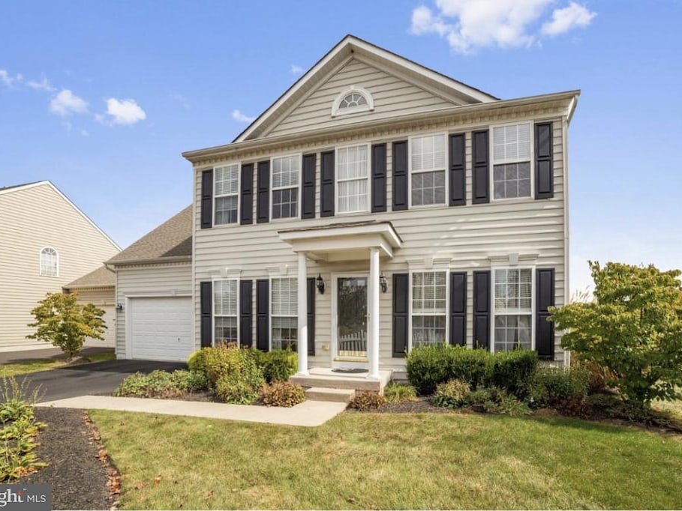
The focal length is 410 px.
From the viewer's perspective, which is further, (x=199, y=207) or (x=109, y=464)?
(x=199, y=207)

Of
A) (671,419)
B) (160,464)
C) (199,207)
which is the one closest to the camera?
(160,464)

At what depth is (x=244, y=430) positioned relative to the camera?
20.4ft

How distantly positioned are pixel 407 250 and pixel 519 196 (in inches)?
104

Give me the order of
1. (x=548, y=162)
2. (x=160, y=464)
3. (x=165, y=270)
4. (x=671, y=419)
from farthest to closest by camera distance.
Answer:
(x=165, y=270) → (x=548, y=162) → (x=671, y=419) → (x=160, y=464)

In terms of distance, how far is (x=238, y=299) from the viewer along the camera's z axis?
11184 mm

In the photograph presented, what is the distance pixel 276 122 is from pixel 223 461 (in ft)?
29.7

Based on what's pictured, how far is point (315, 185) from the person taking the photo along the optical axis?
10.6 m

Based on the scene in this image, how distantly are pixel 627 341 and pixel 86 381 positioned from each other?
39.8ft

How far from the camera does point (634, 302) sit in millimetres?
6602

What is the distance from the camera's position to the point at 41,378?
460 inches

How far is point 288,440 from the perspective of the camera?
5.76 metres

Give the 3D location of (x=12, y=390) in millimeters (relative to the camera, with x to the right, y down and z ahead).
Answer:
(-7729, 3186, 9965)

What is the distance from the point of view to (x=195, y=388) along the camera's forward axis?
30.3 ft

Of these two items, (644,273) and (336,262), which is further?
(336,262)

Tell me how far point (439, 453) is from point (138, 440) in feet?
13.7

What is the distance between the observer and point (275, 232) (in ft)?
35.5

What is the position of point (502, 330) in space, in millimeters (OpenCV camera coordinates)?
(3386, 1581, 8595)

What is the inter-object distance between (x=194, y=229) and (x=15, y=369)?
7.55m

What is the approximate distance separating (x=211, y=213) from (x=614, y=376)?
10.3m

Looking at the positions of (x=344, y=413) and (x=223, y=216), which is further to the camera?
(x=223, y=216)

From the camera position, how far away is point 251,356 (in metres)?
9.62

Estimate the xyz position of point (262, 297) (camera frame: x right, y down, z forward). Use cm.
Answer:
(-205, 110, 1084)
